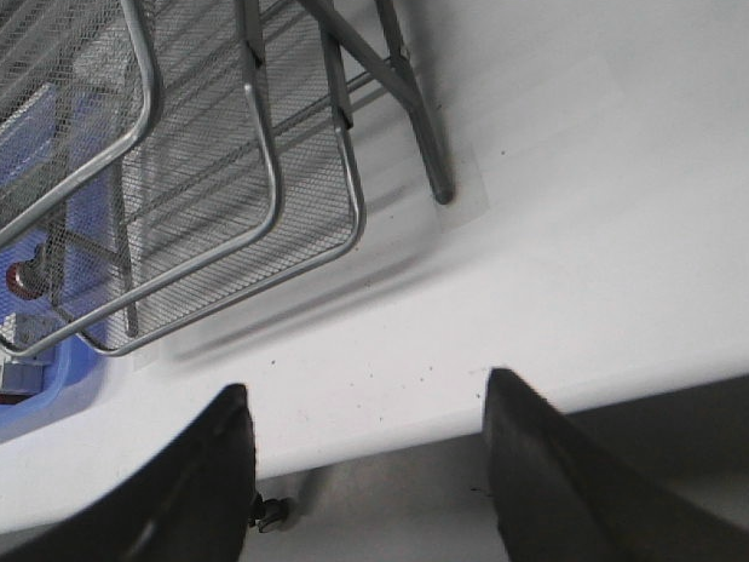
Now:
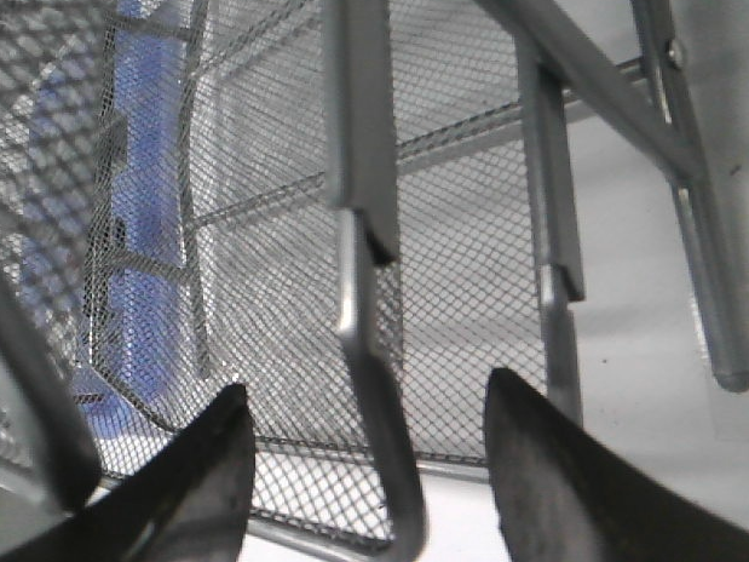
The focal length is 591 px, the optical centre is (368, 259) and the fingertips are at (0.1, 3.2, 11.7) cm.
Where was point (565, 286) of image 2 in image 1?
[343, 119]
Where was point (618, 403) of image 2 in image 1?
[399, 235]
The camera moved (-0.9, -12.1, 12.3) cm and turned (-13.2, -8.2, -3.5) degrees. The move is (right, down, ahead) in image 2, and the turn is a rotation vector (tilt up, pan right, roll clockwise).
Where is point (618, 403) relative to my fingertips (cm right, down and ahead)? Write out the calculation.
In image 1: (399, 235)
Lens distortion: small
With the camera's turn undone = (399, 235) rotated by (13.2, 8.2, 3.5) degrees = (494, 98)
Disparity in y = 98 - 403 = -305 px
Pixels from centre = 98 - 259 = -161 px
Depth = (focal length · move down - pixels from centre · move ahead) / disparity = (591 · (-12.1) - (-161) · 12.3) / (-305) = (-7151.1 - (-1980.3)) / (-305) = -5170.8 / (-305) = 17.0 cm
Right of the camera = (x - centre x) · depth / focal length = (618 - 368) · 17.0 / 591 = 7.2 cm
Down from the camera = (y - centre y) · depth / focal length = (403 - 259) · 17.0 / 591 = 4.1 cm
Offset = (right, down, depth) - fingertips = (7.2, 4.1, 17.0) - (0.1, 3.2, 11.7) = (7.1, 0.9, 5.3) cm
Between the fingers? no
